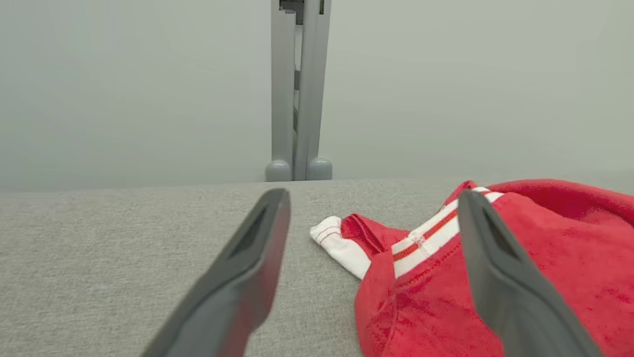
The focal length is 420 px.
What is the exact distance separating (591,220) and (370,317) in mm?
126

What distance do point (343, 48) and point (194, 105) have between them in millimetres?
227

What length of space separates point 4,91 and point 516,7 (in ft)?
2.347

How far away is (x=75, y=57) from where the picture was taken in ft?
1.786

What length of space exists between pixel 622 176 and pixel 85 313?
54.3 centimetres

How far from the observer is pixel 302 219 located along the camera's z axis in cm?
32.9

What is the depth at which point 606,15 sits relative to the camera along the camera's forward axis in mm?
648

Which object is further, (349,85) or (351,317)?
(349,85)

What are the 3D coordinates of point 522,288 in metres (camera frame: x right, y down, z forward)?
(0.037, 0.020, 0.071)

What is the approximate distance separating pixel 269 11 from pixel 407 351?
488 millimetres

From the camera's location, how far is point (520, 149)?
75.4 centimetres

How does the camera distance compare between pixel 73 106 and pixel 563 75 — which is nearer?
pixel 73 106

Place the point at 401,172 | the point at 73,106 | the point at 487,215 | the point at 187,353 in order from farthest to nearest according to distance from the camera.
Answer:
1. the point at 401,172
2. the point at 73,106
3. the point at 487,215
4. the point at 187,353

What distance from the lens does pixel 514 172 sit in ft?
2.511

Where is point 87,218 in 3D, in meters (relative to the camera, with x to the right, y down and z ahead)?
(-0.166, 0.029, 0.319)

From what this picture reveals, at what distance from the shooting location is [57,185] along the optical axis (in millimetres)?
622

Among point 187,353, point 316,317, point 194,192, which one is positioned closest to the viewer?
point 187,353

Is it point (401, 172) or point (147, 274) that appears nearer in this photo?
point (147, 274)

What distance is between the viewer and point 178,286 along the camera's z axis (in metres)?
0.257

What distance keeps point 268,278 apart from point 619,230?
182 mm

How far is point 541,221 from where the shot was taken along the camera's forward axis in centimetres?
19.1

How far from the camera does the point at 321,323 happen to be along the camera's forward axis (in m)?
0.237

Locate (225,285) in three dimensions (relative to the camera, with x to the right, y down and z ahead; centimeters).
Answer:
(-1.6, 1.9, 7.6)
